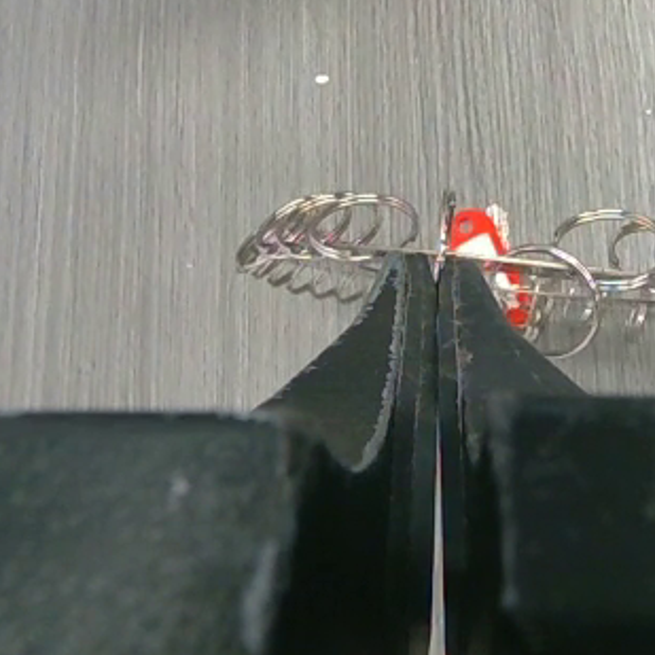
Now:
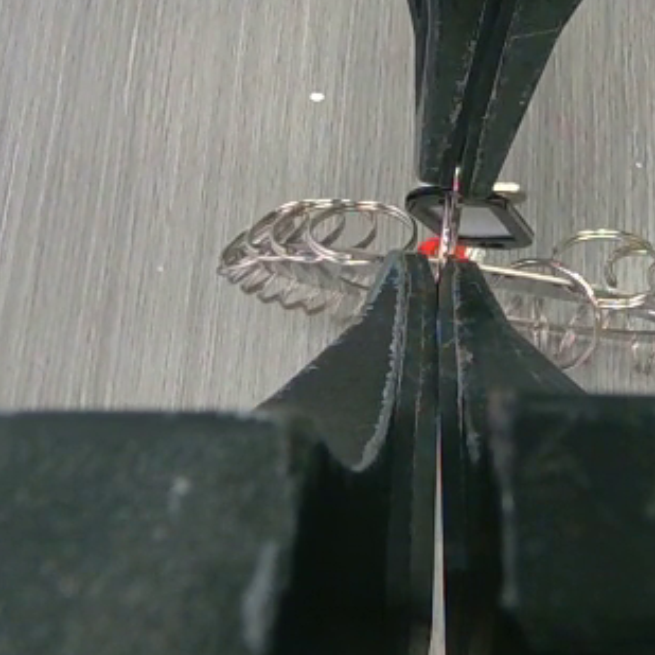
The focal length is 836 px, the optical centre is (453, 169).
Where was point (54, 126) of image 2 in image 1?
[74, 137]
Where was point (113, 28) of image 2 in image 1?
[120, 35]
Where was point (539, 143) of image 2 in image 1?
[546, 100]
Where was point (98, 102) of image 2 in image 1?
[114, 109]
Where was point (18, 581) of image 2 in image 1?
on the gripper
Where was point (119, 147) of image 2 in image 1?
[138, 151]
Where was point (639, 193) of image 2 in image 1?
[651, 140]
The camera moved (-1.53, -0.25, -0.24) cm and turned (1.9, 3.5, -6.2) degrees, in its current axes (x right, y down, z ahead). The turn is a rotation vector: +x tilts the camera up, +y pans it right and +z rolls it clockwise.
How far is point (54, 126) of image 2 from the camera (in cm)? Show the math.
Same point in image 1: (74, 137)
Lens distortion: small
Corrected for the turn = (74, 137) rotated by (-1.9, -3.5, 6.2) degrees = (16, 119)
Parallax in x = 16 − 54 = -38 px
Pixels from centre = 16 − 453 = -437 px
Depth = (focal length × move right − pixels from centre × move ahead) / parallax = (836 × (-1.53) − (-437) × (-0.24)) / (-38) = (-1279.08 − 104.88) / (-38) = -1383.96 / (-38) = 36.4 cm
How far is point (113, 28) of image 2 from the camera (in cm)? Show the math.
Same point in image 1: (120, 35)
Lens distortion: small
Corrected for the turn = (120, 35) rotated by (-1.9, -3.5, 6.2) degrees = (77, 22)
Parallax in x = 77 − 113 = -36 px
Pixels from centre = 77 − 453 = -376 px
Depth = (focal length × move right − pixels from centre × move ahead) / parallax = (836 × (-1.53) − (-376) × (-0.24)) / (-36) = (-1279.08 − 90.24) / (-36) = -1369.32 / (-36) = 38.0 cm
